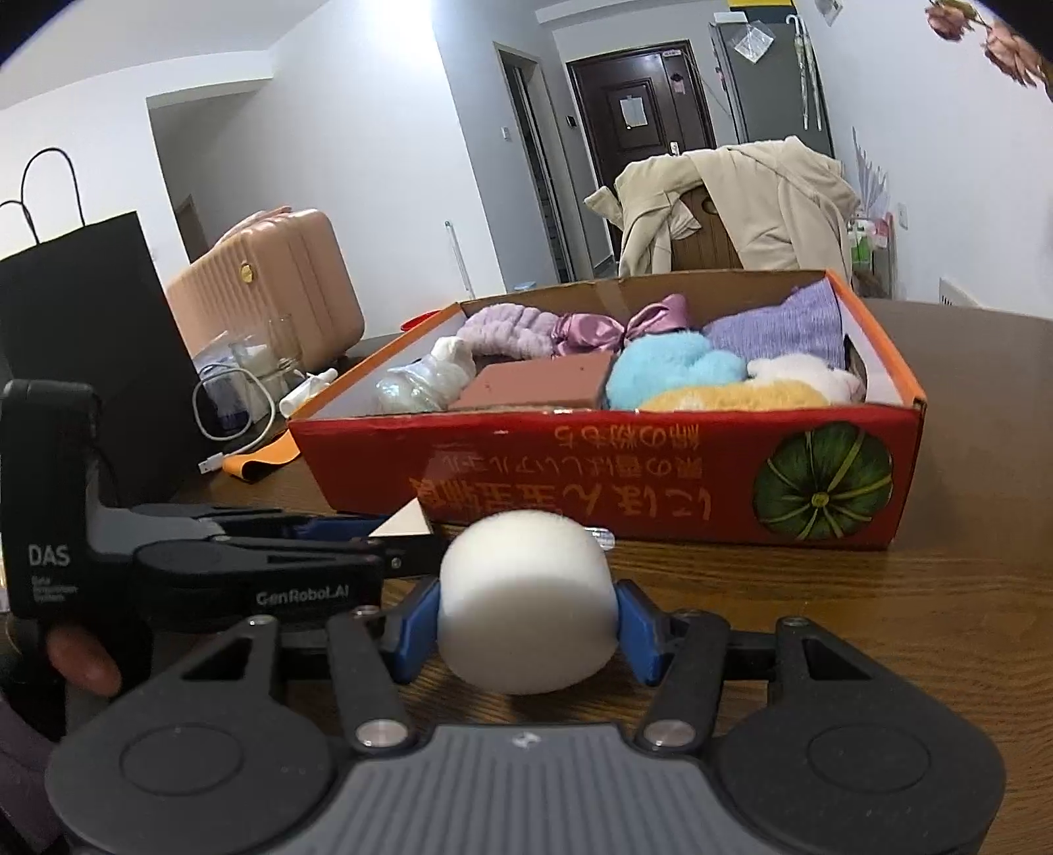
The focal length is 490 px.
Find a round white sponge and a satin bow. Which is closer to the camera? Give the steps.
Round white sponge: at (528, 613), depth ≈ 11.5 cm
Satin bow: at (579, 333), depth ≈ 36.0 cm
Comparison: 11.5 < 36.0
Answer: round white sponge
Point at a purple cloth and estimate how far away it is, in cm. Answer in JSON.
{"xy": [806, 325], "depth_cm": 26.8}
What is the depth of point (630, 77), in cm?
327.5
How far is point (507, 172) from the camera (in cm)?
270.8
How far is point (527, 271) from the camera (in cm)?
300.4
